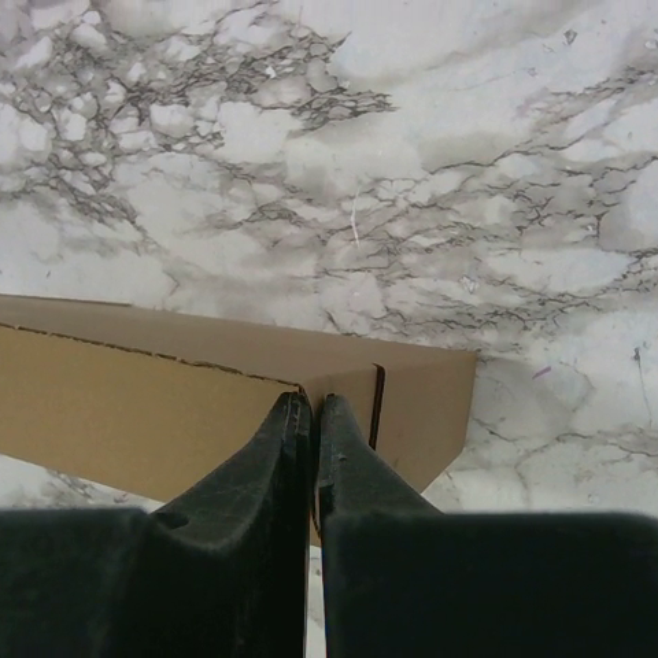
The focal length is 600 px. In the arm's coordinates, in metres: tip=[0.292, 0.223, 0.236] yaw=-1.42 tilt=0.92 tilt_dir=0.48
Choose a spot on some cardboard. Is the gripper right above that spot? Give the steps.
Cardboard: at (119, 394)
Spot straight below the gripper: (451, 366)
Gap right in the image ≈ -0.088 m
Gap up in the image ≈ -0.003 m
Image right, in the arm's axes = (cos(yaw), sin(yaw)) = (cos(-1.42), sin(-1.42)) = (0.150, -0.989)
Image up, in the arm's axes = (-sin(yaw), cos(yaw)) = (0.989, 0.150)
Move = gap right × image right + gap up × image up = -0.088 × (0.150, -0.989) + (-0.003) × (0.989, 0.150) = (-0.016, 0.087) m
New position = tip + move = (0.292, 0.223) + (-0.016, 0.087) = (0.276, 0.310) m
Distance to move = √((-0.016)² + 0.087²) = 0.088 m
Lined up (within 0.02 m)? 0.088 ≥ 0.02, so no
